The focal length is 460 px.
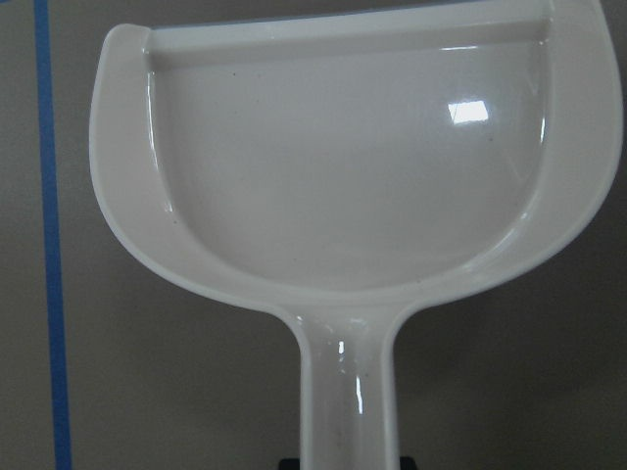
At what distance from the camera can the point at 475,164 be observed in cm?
22.7

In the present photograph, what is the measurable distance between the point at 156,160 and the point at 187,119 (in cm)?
2.8

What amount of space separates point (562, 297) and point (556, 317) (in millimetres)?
12

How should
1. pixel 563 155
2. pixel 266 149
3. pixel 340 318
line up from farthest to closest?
pixel 266 149 → pixel 563 155 → pixel 340 318

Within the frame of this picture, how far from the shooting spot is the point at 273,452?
251mm

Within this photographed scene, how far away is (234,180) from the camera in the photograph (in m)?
0.23

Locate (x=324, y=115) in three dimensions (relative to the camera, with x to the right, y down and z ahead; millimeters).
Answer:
(6, -63, 234)

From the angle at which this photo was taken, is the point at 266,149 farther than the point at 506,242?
Yes

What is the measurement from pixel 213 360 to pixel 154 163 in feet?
0.38

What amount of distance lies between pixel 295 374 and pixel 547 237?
0.15 meters

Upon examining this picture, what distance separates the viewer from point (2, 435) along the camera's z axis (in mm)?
268

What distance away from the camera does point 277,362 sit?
25.7cm

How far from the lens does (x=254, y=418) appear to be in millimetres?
254

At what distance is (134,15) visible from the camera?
11.82 inches

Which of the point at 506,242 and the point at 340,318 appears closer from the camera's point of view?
the point at 340,318

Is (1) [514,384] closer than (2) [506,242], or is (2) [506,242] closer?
(2) [506,242]

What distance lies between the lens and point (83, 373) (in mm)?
269

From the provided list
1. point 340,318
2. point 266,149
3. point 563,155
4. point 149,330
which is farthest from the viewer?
point 149,330

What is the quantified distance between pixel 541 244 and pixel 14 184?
30.6cm

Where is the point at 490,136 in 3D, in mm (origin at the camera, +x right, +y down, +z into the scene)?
(88, -51, 228)

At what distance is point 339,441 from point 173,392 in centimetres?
14.9

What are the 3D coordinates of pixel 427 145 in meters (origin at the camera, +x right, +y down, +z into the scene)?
(0.057, -0.046, 0.229)

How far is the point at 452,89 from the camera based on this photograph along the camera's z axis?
0.23m
